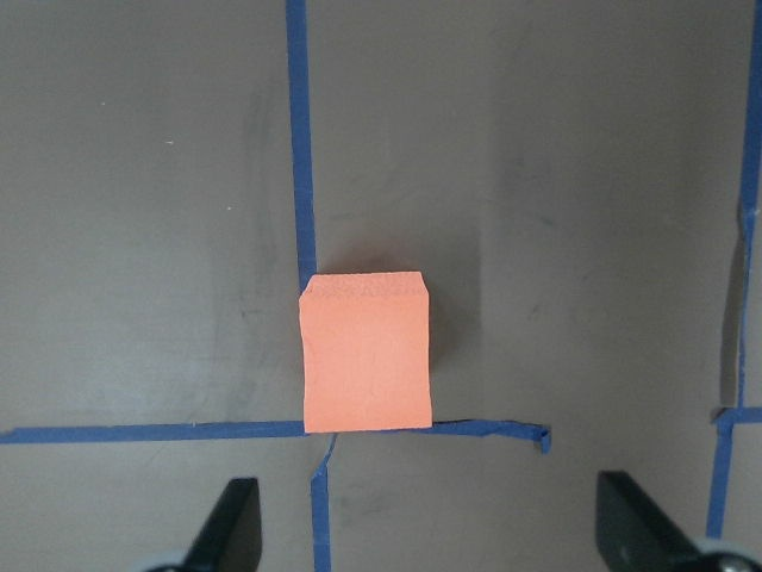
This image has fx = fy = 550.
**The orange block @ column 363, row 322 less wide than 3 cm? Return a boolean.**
False

